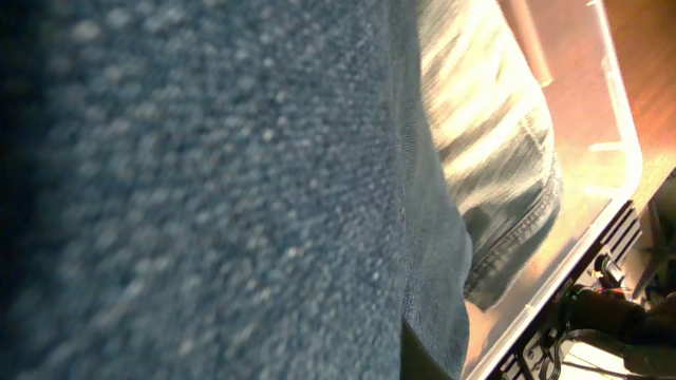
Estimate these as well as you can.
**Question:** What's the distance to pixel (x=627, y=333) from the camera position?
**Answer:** 35 centimetres.

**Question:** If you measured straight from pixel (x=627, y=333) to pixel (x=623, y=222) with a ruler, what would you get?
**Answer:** Looks like 17 centimetres.

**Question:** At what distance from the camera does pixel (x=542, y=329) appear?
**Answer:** It's roughly 40 centimetres from the lens.

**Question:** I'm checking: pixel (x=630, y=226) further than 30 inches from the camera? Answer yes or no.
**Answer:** no

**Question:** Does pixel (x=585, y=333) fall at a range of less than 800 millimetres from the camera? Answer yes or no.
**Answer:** yes

